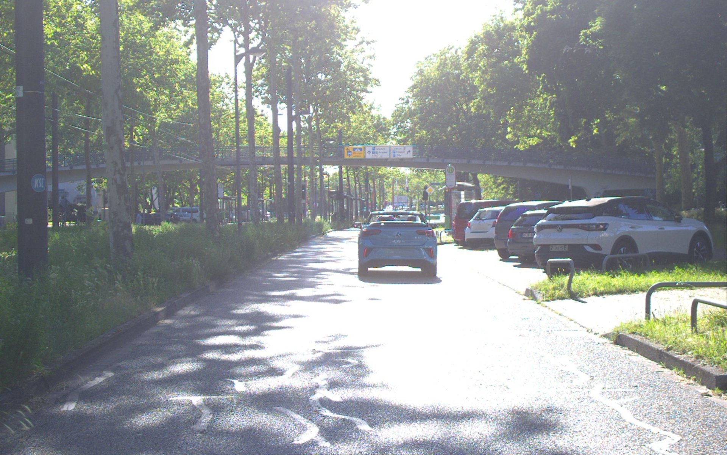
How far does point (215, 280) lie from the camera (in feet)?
74.7

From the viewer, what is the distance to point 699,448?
8445 mm

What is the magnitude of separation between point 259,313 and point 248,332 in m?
2.58

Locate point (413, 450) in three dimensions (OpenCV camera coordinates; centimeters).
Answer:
(33, 143, 821)

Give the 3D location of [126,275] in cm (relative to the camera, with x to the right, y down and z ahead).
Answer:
(-347, 77, 1917)

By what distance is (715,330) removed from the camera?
1344cm

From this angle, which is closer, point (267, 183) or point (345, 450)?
point (345, 450)

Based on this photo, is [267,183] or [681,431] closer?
[681,431]

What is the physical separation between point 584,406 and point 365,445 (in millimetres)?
2332

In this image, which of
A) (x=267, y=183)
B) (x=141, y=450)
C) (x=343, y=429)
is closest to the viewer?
(x=141, y=450)

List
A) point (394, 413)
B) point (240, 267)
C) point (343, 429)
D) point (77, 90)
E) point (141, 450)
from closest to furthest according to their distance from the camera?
point (141, 450)
point (343, 429)
point (394, 413)
point (240, 267)
point (77, 90)

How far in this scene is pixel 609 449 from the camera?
27.4 feet

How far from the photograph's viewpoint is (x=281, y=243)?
39.3m

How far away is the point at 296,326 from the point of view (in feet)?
54.1

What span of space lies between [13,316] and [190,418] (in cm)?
167

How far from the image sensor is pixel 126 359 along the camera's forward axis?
42.4ft

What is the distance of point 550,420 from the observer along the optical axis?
9.42 metres

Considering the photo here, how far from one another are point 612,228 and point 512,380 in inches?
563

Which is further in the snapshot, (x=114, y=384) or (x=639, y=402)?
(x=114, y=384)

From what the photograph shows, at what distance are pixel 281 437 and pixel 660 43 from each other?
101 feet

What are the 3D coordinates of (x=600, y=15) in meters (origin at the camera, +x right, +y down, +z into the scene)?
(7.37, -6.32, 39.92)

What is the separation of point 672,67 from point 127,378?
23490 mm

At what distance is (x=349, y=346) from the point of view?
46.7 ft
